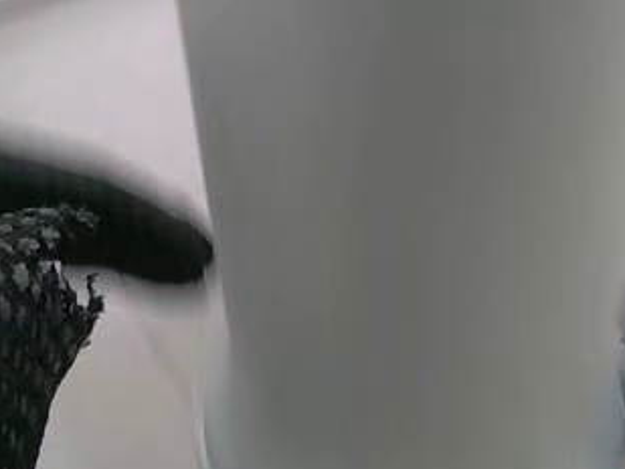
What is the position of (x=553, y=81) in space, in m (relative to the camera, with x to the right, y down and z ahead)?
(0.017, -0.011, 0.060)

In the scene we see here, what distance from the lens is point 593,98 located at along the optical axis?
2.45 inches

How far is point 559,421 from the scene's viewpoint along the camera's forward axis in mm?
74

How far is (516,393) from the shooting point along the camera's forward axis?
0.070m

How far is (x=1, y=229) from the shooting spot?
8.7 centimetres

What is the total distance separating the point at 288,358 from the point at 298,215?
15mm

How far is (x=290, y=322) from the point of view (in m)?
0.068

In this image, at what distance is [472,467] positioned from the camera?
0.073 meters

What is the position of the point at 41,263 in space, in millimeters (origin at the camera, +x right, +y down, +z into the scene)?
(-29, 3, 85)

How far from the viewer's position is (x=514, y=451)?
0.073 meters

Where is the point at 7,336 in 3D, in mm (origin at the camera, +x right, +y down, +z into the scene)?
(-28, 9, 75)

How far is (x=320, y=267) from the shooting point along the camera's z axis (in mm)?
63

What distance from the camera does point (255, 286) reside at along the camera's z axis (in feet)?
0.231
